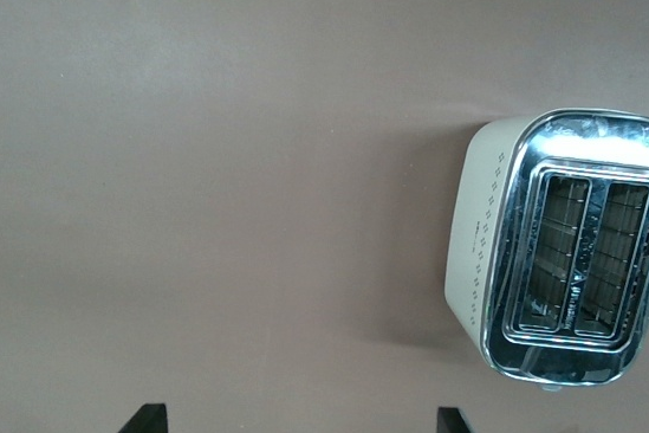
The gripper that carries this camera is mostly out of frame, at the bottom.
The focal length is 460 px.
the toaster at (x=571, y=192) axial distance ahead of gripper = 258 mm
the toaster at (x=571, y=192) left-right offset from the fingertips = right by 227 mm
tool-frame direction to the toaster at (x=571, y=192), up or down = up
